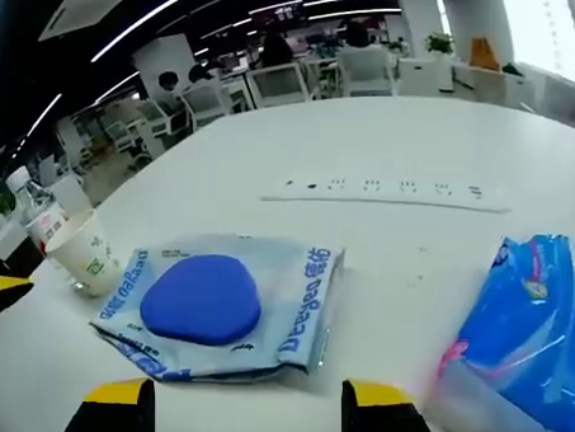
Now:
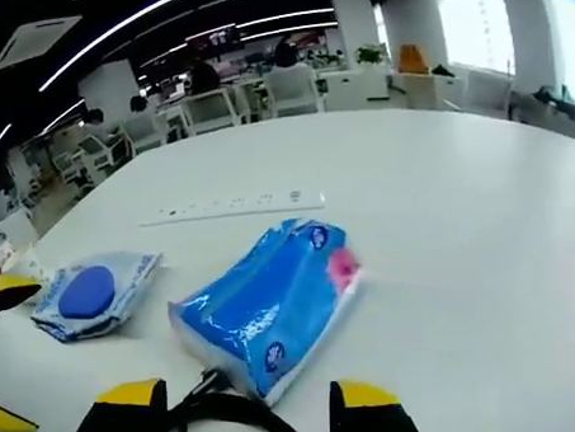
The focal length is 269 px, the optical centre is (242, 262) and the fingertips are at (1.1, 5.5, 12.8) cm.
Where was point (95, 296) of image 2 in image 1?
[224, 309]
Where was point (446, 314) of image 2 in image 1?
out of view
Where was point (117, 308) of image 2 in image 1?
[297, 346]
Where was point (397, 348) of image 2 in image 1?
out of view
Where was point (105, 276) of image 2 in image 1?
[238, 275]
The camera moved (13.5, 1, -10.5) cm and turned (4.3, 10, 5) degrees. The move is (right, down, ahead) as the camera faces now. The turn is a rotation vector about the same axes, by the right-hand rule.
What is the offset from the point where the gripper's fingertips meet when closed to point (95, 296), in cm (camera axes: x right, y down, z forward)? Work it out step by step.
Same point in image 1: (224, 309)
Lens distortion: too large to triangulate
Depth by eye ≈ 29.0 cm
Right of the camera ≈ -17.8 cm
Down from the camera ≈ 4.1 cm
Offset = (right, down, depth) − fingertips = (-17.8, 4.1, 29.0) − (1.1, 5.5, 12.8) = (-18.9, -1.4, 16.2) cm
If I closed now, would that point be between the fingertips? no
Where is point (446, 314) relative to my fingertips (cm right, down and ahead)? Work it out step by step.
Same point in image 1: out of view, so can't triangulate
Depth by eye ≈ 16.8 cm
Right of the camera ≈ 16.4 cm
Down from the camera ≈ 4.2 cm
Offset = (right, down, depth) − fingertips = (16.4, 4.2, 16.8) − (1.1, 5.5, 12.8) = (15.3, -1.3, 4.0) cm
If I closed now, would that point be between the fingertips? no
